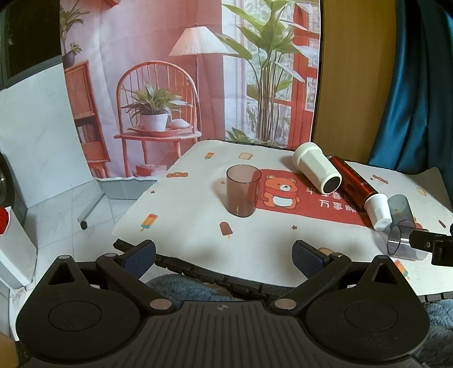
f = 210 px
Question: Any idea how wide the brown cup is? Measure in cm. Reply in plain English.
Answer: It's about 6.3 cm across.

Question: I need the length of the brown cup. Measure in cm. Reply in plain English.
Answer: About 11.0 cm, I think.

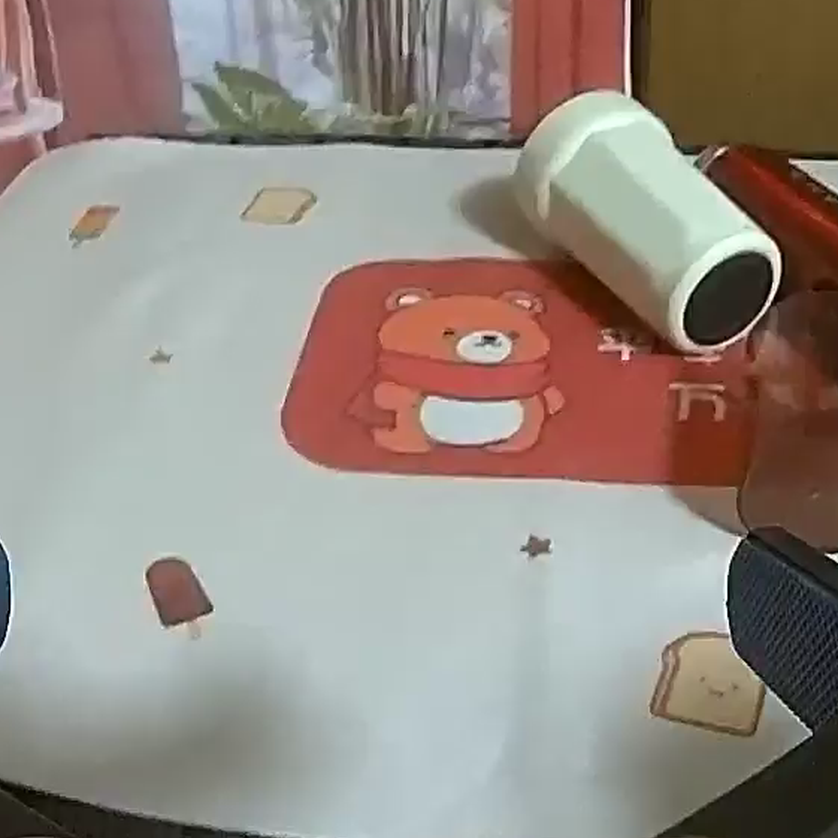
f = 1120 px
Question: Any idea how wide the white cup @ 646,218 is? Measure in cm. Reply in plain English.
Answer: It's about 7.4 cm across.

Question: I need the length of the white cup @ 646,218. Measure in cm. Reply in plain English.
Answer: About 15.3 cm, I think.

